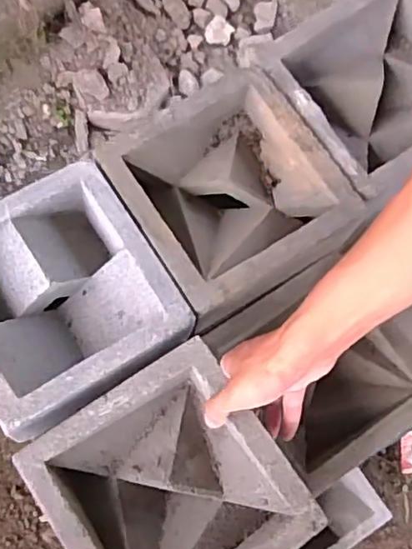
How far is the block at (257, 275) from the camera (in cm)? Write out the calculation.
Edges: (183, 99), (288, 279)
Actual size ≈ 21.7 cm
Size in pixels = sqrt((288 - 183)^2 + (279 - 99)^2) = 208 px
Focal length ≈ 590 px
Distance = focal length * actual size / size in pixels = 590 * 21.7 / 208 = 61.6 cm
